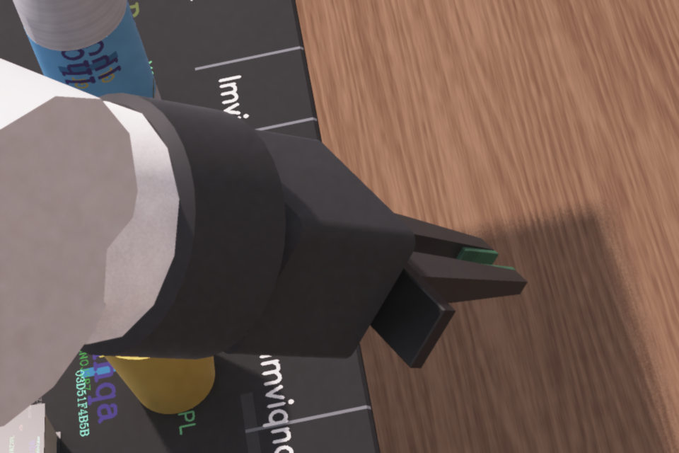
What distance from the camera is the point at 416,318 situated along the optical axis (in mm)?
549

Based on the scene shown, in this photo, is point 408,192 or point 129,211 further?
point 408,192

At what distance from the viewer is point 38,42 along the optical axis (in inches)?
39.67

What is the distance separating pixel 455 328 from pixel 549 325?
0.092 m

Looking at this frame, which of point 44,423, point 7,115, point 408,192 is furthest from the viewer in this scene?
point 408,192

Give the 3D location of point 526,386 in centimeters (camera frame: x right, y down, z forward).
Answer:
(17.7, 15.1, 170.9)

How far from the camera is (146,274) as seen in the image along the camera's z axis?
476mm

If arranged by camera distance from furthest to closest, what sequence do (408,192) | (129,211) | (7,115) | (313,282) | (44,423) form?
1. (408,192)
2. (44,423)
3. (313,282)
4. (129,211)
5. (7,115)

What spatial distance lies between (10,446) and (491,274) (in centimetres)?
42.8

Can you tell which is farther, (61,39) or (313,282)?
(61,39)

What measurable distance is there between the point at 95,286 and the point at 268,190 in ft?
0.205

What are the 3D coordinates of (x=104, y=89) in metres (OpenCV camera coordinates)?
(-0.135, -0.078, 1.034)

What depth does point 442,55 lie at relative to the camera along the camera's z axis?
6.417 feet

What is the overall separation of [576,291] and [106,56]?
844mm

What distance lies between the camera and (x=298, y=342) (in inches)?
21.24

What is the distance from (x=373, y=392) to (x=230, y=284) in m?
1.245

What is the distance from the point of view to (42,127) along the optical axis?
41.7 cm

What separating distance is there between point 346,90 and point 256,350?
142.8cm

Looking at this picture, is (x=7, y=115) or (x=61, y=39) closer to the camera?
(x=7, y=115)

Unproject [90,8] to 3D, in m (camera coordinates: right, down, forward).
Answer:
(-0.136, -0.119, 0.985)

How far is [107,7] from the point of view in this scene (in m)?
0.994

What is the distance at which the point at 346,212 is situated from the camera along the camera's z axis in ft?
1.748

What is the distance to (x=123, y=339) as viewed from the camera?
1.614 ft
